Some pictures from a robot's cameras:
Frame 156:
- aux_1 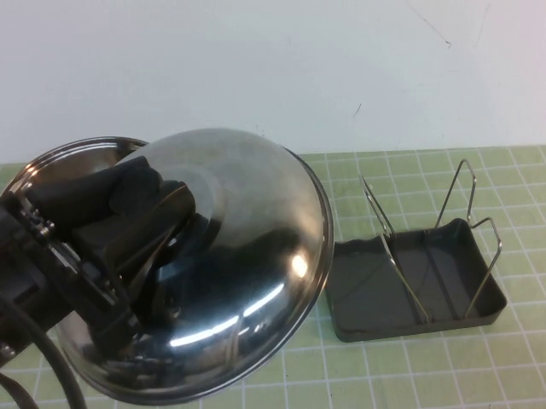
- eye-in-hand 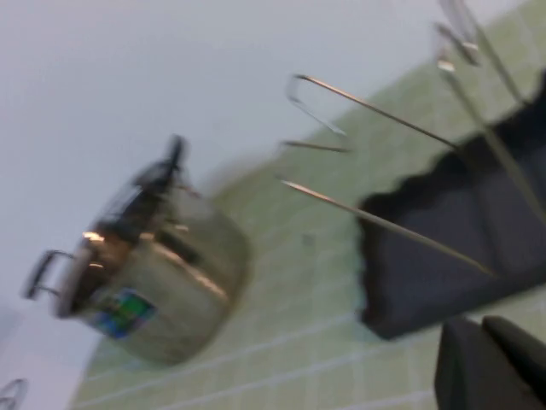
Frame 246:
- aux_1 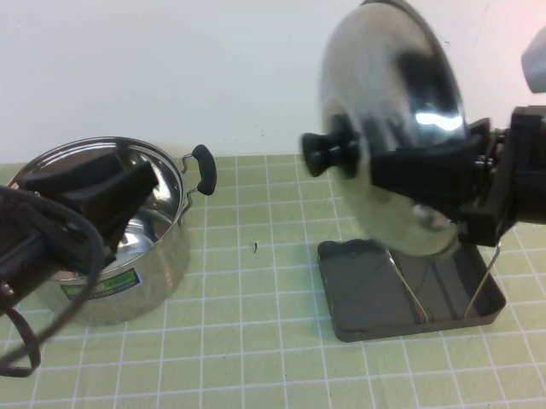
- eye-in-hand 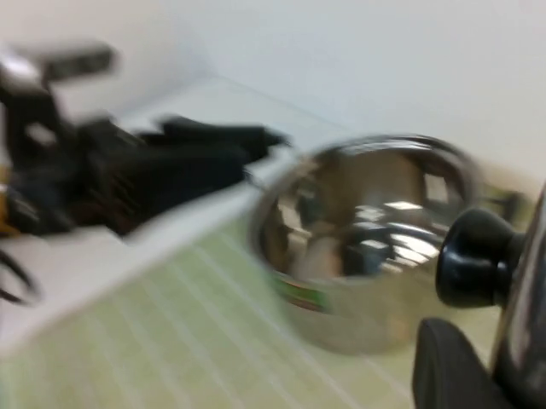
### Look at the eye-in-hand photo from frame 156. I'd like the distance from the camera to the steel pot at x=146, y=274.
52.4 centimetres

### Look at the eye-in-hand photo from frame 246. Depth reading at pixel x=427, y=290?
45.4 centimetres

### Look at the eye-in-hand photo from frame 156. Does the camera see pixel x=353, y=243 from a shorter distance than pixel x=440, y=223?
no

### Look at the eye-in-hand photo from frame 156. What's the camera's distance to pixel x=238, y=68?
66.3 centimetres

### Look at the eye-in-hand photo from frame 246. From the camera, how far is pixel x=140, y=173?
25.8 centimetres

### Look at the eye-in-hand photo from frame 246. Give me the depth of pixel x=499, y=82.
56.0 centimetres

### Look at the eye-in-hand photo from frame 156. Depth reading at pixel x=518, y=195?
38.6 centimetres

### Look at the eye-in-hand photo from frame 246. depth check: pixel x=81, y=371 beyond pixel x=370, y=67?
no

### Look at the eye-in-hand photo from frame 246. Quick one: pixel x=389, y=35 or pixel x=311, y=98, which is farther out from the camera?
pixel x=311, y=98

